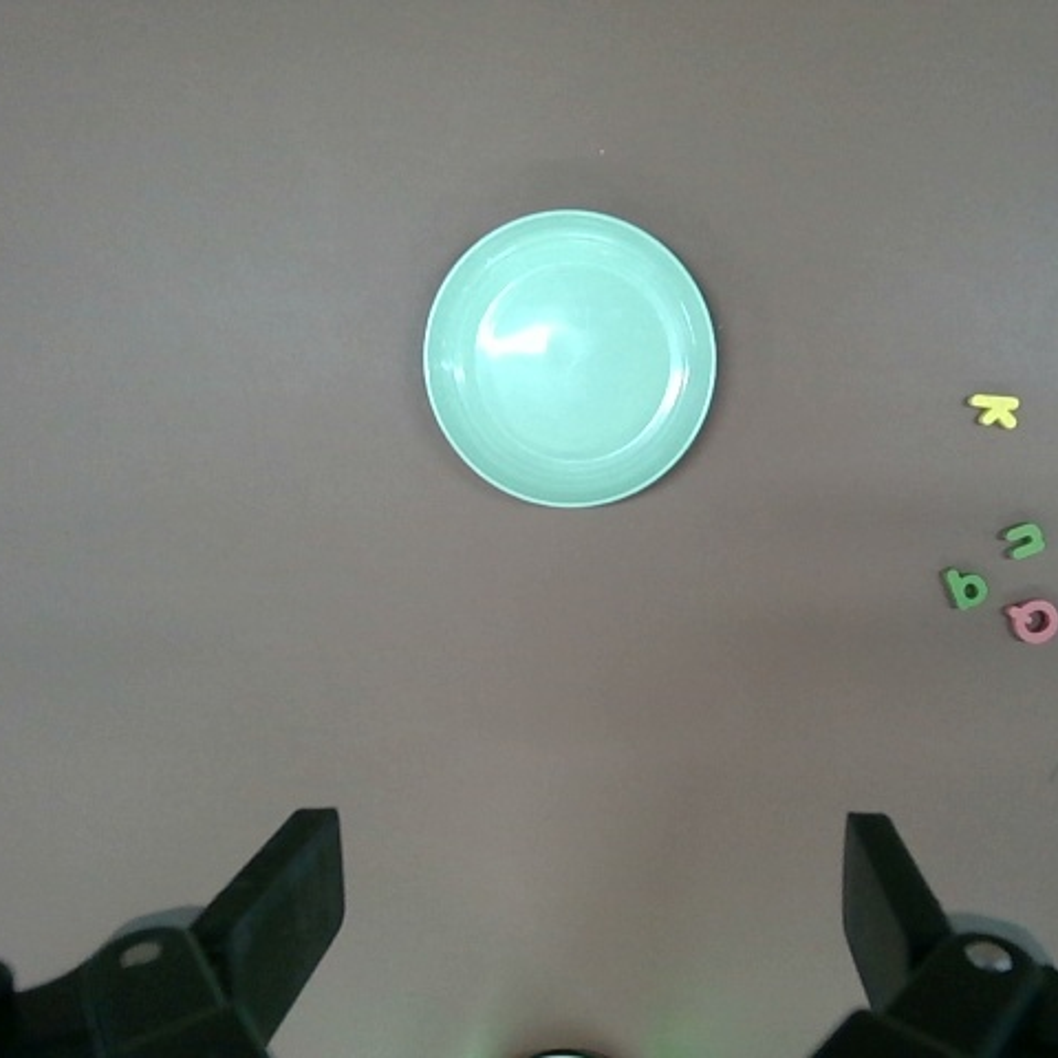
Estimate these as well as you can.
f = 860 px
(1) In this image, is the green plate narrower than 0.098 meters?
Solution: Nope
